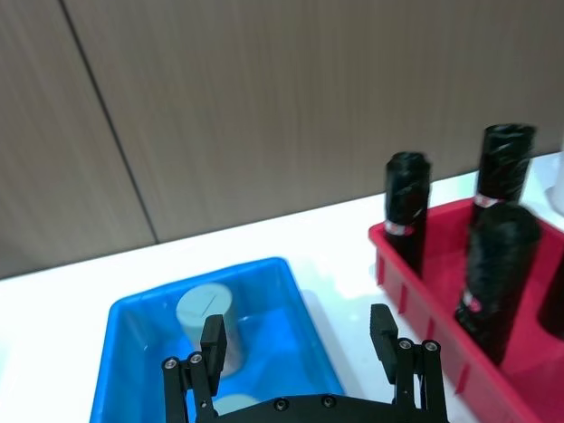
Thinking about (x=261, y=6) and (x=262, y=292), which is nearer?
(x=262, y=292)

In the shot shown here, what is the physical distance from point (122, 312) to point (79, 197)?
8.74 inches

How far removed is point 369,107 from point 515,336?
33.7 cm

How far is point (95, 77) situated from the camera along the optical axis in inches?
16.53

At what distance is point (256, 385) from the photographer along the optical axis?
338mm

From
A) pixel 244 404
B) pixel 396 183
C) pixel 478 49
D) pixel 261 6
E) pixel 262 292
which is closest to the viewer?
pixel 244 404

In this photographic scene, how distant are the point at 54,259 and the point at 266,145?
357 millimetres

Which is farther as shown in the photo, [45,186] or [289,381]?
[45,186]

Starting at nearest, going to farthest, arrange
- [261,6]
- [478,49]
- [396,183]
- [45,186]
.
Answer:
1. [396,183]
2. [261,6]
3. [45,186]
4. [478,49]

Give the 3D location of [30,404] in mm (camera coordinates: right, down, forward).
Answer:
(-250, 192, 357)

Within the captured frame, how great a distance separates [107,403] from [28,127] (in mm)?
345

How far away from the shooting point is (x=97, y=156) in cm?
46.7

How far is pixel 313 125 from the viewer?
512 mm

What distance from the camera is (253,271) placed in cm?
37.6

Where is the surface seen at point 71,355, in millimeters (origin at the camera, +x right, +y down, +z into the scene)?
(-237, 162, 401)

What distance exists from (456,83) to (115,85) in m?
0.475

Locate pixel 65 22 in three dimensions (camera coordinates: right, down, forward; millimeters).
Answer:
(-238, -208, 385)

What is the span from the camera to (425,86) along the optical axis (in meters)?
0.516

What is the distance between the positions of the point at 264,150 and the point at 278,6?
18.5cm

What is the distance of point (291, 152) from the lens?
52.7cm

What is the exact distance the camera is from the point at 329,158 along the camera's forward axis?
546 millimetres

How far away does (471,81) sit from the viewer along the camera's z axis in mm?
527

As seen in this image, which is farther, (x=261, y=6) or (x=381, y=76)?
(x=381, y=76)
